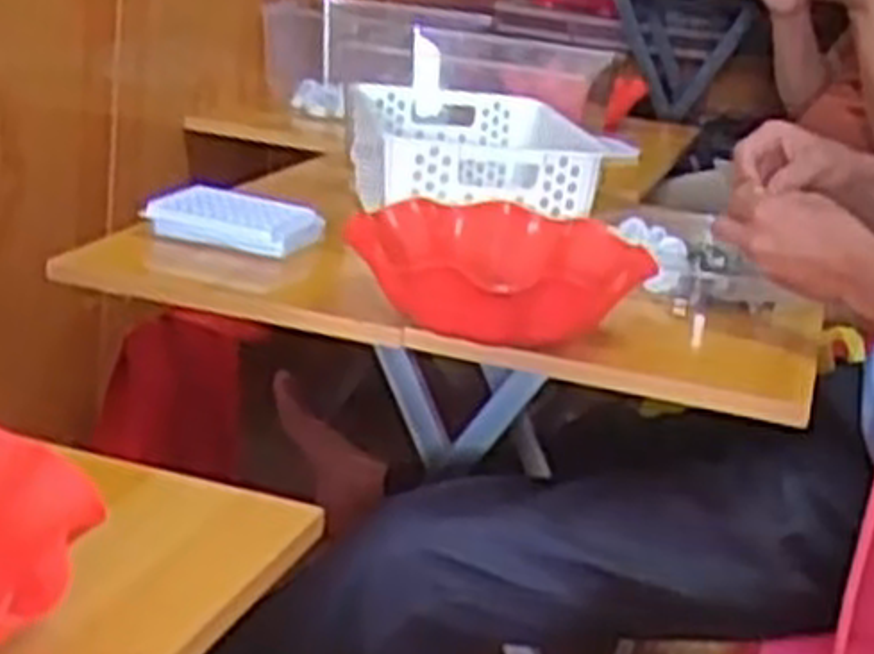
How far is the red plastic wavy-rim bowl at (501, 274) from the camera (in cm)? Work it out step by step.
Edges: (345, 227), (643, 286)
True span ≈ 23.6 cm
Apparent span = √((643 - 345)² + (286 - 227)²) = 304 px
Focal length ≈ 1370 px
Distance = focal length · true span / apparent span = 1370 · 23.6 / 304 = 106.4 cm
